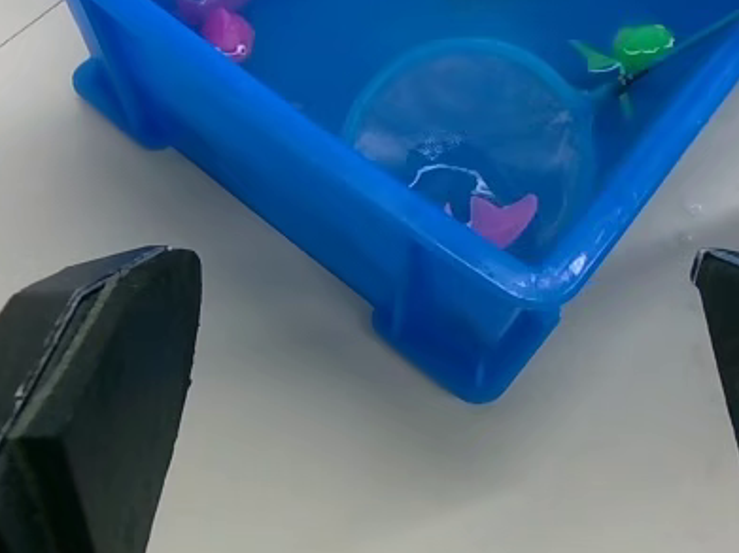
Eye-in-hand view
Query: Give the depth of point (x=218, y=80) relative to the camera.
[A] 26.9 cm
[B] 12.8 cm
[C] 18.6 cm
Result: C
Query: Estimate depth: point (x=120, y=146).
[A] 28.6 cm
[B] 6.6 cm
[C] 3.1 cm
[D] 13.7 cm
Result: A
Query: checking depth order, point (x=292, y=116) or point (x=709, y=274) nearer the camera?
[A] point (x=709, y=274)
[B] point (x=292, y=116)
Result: A
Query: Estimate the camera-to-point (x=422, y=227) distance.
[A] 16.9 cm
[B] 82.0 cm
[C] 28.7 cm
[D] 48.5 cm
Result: A
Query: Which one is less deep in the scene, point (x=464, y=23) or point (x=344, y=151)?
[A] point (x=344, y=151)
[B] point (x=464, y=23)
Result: A
